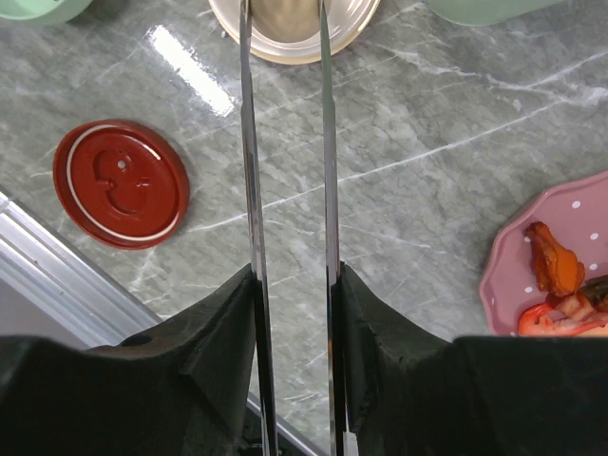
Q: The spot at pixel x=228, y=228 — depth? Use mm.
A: Estimated at 349mm.
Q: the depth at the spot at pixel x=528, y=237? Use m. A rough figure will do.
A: Somewhere near 0.31m.
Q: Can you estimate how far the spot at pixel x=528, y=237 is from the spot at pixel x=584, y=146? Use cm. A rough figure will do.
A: Roughly 8cm.
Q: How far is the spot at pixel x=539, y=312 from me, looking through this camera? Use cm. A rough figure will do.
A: Close to 34cm.
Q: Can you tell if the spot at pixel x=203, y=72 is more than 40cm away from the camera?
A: nope
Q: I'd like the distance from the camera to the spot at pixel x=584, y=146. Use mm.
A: Estimated at 292mm.
